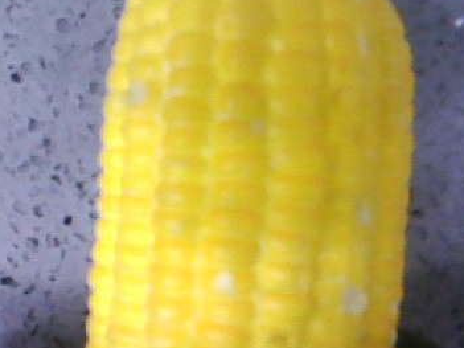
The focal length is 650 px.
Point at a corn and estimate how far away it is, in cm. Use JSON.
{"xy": [246, 274], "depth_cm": 8.9}
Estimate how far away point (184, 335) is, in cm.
9.0
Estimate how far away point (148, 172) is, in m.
0.09
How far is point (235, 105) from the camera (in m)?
0.09
